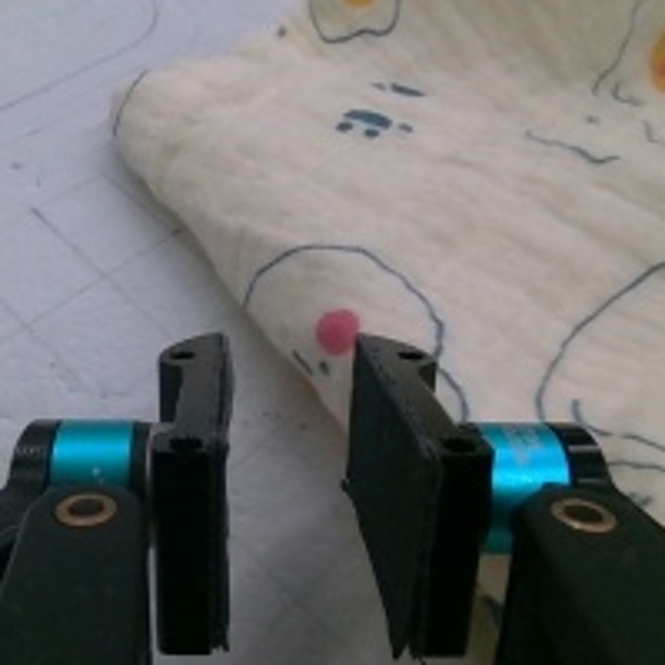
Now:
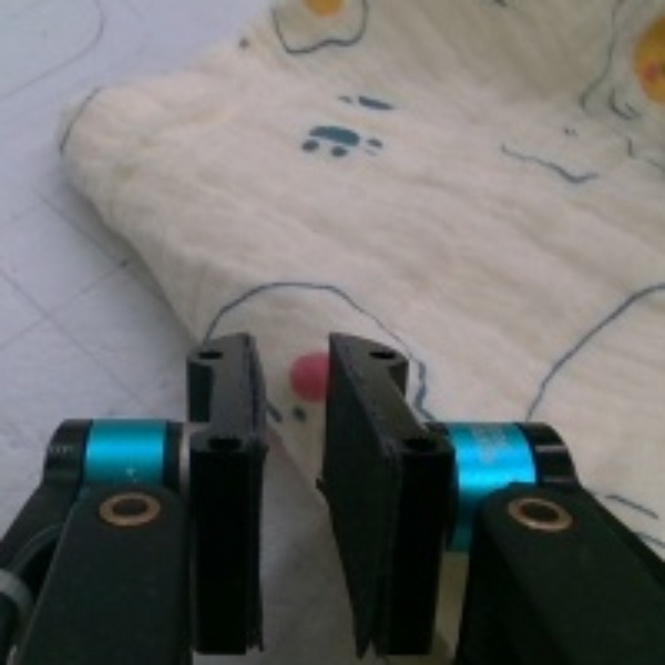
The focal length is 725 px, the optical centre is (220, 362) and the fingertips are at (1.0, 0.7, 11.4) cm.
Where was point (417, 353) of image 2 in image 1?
[442, 311]
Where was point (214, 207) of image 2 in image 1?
[253, 179]
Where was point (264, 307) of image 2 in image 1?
[296, 268]
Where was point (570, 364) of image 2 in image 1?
[590, 327]
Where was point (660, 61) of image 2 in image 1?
out of view
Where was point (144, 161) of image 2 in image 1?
[188, 139]
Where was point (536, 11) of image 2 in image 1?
[560, 5]
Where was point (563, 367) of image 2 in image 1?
[583, 330]
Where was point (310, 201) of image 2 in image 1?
[343, 173]
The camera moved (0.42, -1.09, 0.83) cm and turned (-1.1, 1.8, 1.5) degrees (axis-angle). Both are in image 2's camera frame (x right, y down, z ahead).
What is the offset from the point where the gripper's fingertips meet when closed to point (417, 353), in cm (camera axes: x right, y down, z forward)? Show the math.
Match in image 1: (442, 311)
Lens distortion: small
Corrected for the turn = (442, 311) rotated by (1.1, -1.8, -1.5) degrees = (416, 292)
Disparity in y = 292 − 353 = -61 px
Pixels from centre = 292 − 362 = -70 px
Depth = (focal length × move down − pixels from centre × move ahead) / disparity = (725 × (-1.09) − (-70) × 0.83) / (-61) = (-790.25 − (-58.1)) / (-61) = -732.15 / (-61) = 12.0 cm
Right of the camera = (x − centre x) × depth / focal length = (417 − 220) × 12.0 / 725 = 3.3 cm
Down from the camera = (y − centre y) × depth / focal length = (353 − 362) × 12.0 / 725 = -0.1 cm
Offset = (right, down, depth) − fingertips = (3.3, -0.1, 12.0) − (1.0, 0.7, 11.4) = (2.3, -0.8, 0.6) cm
Between the fingers? maybe
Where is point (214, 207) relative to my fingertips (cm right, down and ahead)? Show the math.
Match in image 1: (253, 179)
Lens distortion: small
Corrected for the turn = (253, 179) rotated by (1.1, -1.8, -1.5) degrees = (225, 164)
Disparity in y = 164 − 207 = -43 px
Pixels from centre = 164 − 362 = -198 px
Depth = (focal length × move down − pixels from centre × move ahead) / disparity = (725 × (-1.09) − (-198) × 0.83) / (-43) = (-790.25 − (-164.34)) / (-43) = -625.91 / (-43) = 14.6 cm
Right of the camera = (x − centre x) × depth / focal length = (214 − 220) × 14.6 / 725 = -0.1 cm
Down from the camera = (y − centre y) × depth / focal length = (207 − 362) × 14.6 / 725 = -3.1 cm
Offset = (right, down, depth) − fingertips = (-0.1, -3.1, 14.6) − (1.0, 0.7, 11.4) = (-1.1, -3.8, 3.2) cm
Between the fingers? no
